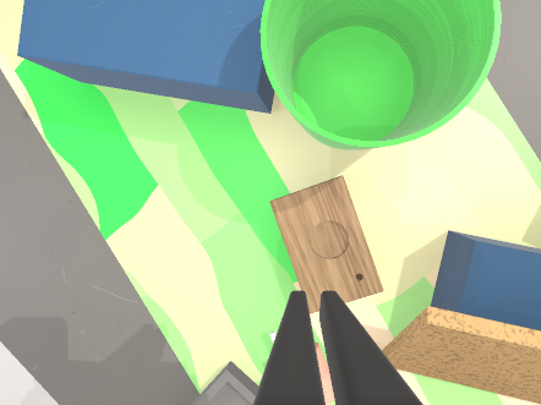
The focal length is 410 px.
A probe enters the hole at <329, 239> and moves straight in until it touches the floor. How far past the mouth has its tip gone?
0.3cm

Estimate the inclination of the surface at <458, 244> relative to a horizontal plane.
90°

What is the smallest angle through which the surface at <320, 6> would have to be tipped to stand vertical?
4°

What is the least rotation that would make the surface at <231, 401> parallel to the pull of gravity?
90°

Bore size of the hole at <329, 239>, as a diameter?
2.3cm

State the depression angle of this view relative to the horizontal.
83°

